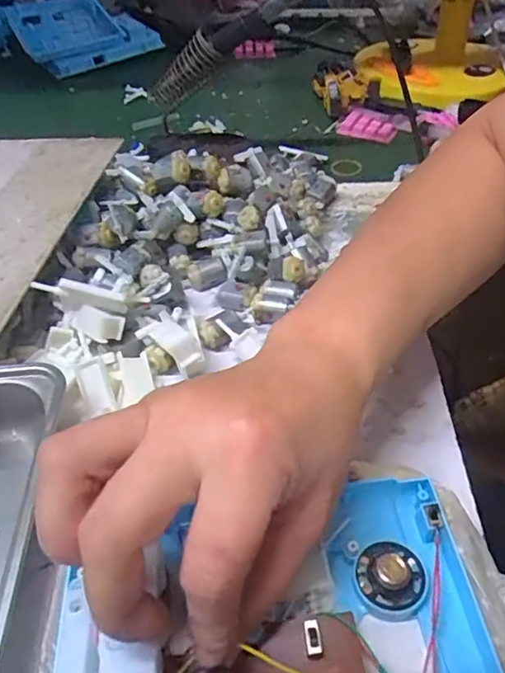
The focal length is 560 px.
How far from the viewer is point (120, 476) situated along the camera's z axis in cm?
17.9

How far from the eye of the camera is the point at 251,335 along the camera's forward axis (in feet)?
1.222

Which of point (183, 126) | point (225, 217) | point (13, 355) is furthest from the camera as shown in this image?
point (183, 126)

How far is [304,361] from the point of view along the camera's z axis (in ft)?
0.774

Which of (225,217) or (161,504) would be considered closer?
(161,504)

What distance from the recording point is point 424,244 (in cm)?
28.6

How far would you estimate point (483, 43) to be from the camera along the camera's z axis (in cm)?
75.5

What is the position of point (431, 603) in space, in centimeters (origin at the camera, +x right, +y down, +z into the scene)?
(7.2, 10.8, 22.7)

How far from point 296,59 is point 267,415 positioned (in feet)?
2.321

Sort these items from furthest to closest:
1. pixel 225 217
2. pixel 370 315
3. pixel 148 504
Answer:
pixel 225 217 → pixel 370 315 → pixel 148 504

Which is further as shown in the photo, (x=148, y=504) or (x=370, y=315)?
(x=370, y=315)

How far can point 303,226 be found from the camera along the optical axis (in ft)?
1.443

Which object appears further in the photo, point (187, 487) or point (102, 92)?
point (102, 92)

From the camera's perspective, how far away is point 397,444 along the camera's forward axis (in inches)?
12.60

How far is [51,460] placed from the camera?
18.0cm

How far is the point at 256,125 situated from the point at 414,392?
0.409m

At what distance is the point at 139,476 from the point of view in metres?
0.177

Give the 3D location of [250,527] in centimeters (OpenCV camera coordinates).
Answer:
(0.0, 5.9, 17.5)

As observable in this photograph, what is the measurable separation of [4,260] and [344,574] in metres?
0.288

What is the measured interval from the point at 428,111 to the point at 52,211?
1.374 feet

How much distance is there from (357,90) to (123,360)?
452mm

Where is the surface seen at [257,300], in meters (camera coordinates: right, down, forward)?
(0.003, -0.025, 0.393)

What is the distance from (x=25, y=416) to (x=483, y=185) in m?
0.299
